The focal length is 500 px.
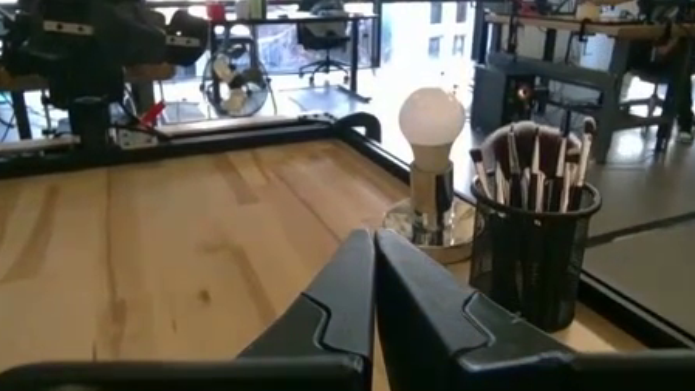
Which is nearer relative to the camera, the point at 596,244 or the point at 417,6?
the point at 596,244

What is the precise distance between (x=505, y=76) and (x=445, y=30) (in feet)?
5.832

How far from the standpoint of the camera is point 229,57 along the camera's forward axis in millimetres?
4181

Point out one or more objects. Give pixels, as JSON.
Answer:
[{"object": "small black mesh cup", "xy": [533, 254]}]

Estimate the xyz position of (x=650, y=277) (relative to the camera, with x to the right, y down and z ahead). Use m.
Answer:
(1.190, 0.320, 2.016)

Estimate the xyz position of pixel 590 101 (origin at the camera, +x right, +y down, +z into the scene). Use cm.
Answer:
(169.3, -66.1, 351.5)

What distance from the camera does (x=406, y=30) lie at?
16.098ft

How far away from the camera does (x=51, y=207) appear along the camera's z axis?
564 millimetres

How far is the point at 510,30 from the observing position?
3.746m

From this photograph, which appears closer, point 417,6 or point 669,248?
point 669,248

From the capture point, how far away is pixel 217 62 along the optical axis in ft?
13.212

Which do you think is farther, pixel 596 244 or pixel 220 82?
pixel 220 82

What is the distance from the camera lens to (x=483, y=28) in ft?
13.862

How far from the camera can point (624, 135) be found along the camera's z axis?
12.195ft

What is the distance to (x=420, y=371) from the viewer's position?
0.076 meters

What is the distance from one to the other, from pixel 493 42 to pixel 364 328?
14.154 ft

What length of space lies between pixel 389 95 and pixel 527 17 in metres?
1.356

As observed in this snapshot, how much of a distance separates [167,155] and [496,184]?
504 millimetres
